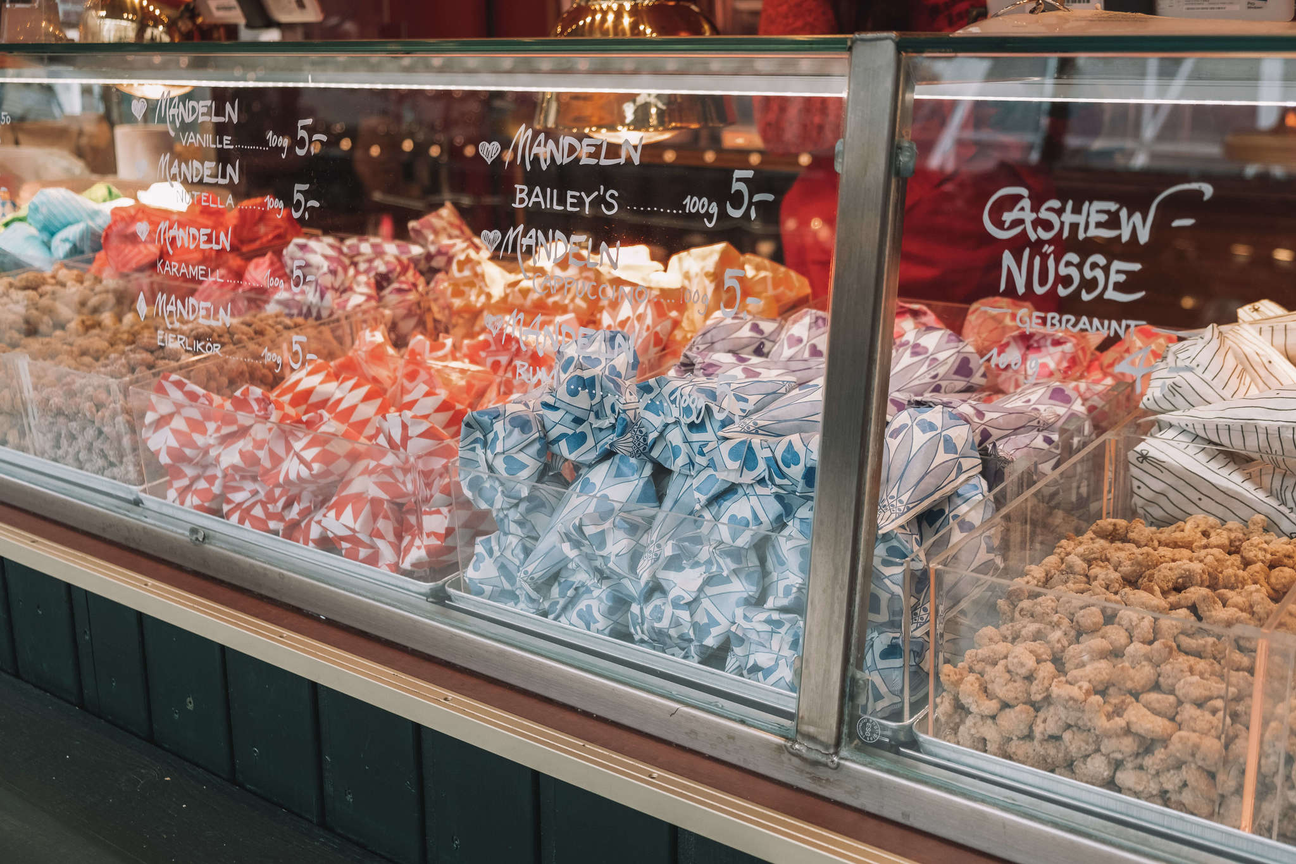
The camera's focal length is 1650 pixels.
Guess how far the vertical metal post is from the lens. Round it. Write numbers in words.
Four feet
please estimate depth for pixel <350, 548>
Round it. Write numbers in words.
Six feet
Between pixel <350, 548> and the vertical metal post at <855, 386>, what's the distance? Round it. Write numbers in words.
Two feet
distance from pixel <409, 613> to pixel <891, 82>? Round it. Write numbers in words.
Two feet
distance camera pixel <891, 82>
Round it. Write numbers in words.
Four feet
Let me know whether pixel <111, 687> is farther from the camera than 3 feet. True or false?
True
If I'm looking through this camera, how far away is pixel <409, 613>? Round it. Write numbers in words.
Five feet
